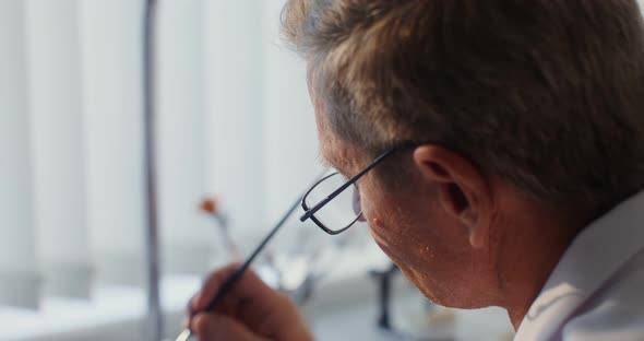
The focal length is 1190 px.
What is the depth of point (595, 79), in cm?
60.3
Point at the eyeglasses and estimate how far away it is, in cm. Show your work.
Pixel: (338, 198)
Endpoints: (301, 221), (412, 142)
Span in pixels = √((412 − 301)² + (221 − 142)²) = 136 px
Real span ≈ 8.5 cm
Distance = focal length × real span ÷ span in pixels = 1190 × 8.5 ÷ 136 = 74.4 cm
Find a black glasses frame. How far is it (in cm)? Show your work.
Pixel: (344, 187)
Endpoints: (300, 221), (414, 142)
Span in pixels = √((414 − 300)² + (221 − 142)²) = 139 px
Real span ≈ 8.0 cm
Distance = focal length × real span ÷ span in pixels = 1190 × 8.0 ÷ 139 = 68.5 cm
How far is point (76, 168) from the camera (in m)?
0.974
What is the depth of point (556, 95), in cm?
59.9
